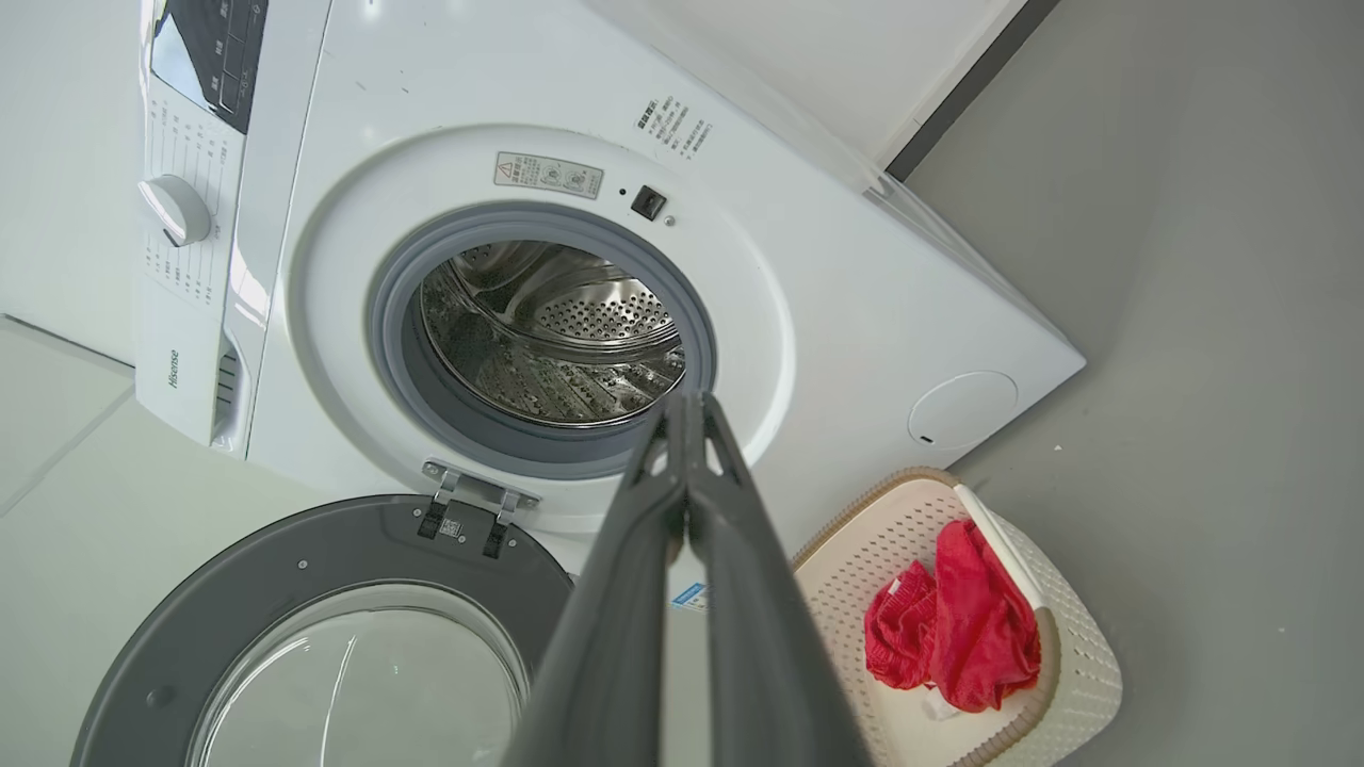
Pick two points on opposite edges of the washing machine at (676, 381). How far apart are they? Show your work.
Actual size ≈ 97.8 cm
Opposite edges: (136, 381), (1060, 381)
Size in the image = 1060 − 136 = 924 px
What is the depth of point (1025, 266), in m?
0.677
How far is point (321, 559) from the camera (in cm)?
53.5
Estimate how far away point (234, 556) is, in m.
0.502
